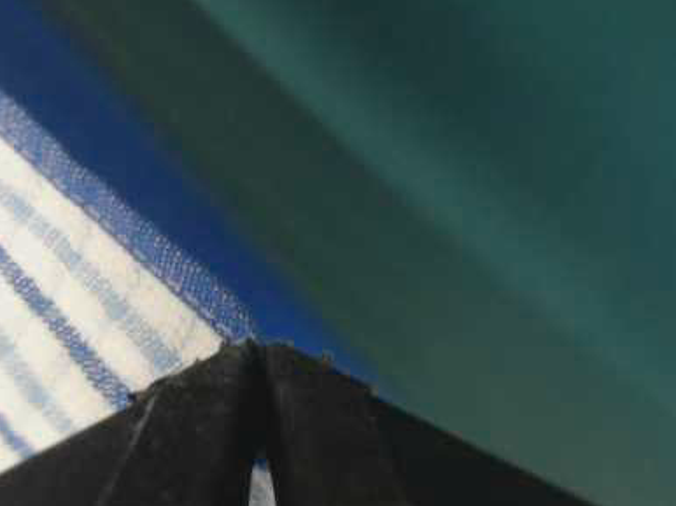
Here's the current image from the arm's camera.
which is nearer, the spot at (132, 482) or the spot at (307, 375)
Return JSON.
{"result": "spot at (132, 482)"}

The spot at (347, 466) is less than 4.2 cm from camera, true? Return JSON.
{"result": false}

Give me the range from the camera to the spot at (405, 501). Give it in centimeters. Return JSON.
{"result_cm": 9.2}

Q: distance between the spot at (307, 375) and the spot at (347, 466), in centimeters? Return JSON.
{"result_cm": 3.2}

i need the depth for the spot at (372, 431)
Give it in centimeters. Return JSON.
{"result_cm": 11.1}

is the camera less than 6 cm away from the spot at (514, 505)
Return JSON.
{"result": false}

Find the real distance, not the image one, between the spot at (405, 501) and the spot at (132, 482). Give it in centimeters. Return JSON.
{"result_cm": 2.3}

Tell me how far it is between the spot at (372, 431) and the spot at (514, 505). Give it in centimeters. Return JSON.
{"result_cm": 2.3}

